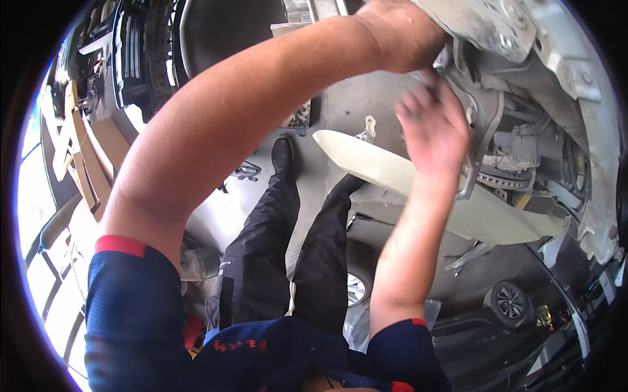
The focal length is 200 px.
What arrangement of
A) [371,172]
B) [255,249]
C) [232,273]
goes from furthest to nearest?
[371,172]
[255,249]
[232,273]

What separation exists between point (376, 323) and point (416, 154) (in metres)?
0.273

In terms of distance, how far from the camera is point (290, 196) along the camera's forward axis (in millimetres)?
876

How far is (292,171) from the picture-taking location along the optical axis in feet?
3.256

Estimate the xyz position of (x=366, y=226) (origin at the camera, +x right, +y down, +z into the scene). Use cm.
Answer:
(23.9, 14.7, 116.6)

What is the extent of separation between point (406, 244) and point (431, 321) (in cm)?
158.0

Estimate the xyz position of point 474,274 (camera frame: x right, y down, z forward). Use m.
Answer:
(1.541, 0.760, 1.557)

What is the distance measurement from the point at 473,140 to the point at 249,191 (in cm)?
116.8

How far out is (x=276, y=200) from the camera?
2.616ft

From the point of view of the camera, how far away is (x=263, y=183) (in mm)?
1090

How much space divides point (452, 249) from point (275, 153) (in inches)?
52.52

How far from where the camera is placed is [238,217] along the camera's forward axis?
49.22 inches

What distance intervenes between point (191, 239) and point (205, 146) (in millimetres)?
1532

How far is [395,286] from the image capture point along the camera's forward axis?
277 millimetres

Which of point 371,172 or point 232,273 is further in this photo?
point 371,172

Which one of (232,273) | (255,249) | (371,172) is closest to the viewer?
(232,273)

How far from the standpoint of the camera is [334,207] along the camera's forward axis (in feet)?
2.921

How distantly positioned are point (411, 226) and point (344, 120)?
0.758 m

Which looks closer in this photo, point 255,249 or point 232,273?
point 232,273

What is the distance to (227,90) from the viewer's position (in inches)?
3.92

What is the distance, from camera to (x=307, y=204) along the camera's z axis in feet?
3.746

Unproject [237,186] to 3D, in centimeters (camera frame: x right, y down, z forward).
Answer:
(-57.2, -9.9, 119.6)
